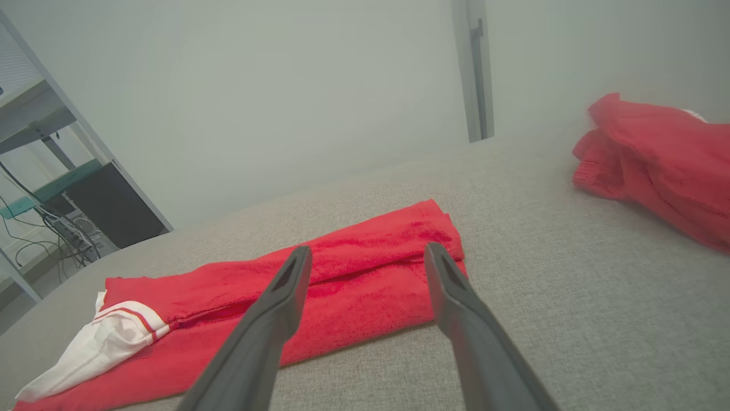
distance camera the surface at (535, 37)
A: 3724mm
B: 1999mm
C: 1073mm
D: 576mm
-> D
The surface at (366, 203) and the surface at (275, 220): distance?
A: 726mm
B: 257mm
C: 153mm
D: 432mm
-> C
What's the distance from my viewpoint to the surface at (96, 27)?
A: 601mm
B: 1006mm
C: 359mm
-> A
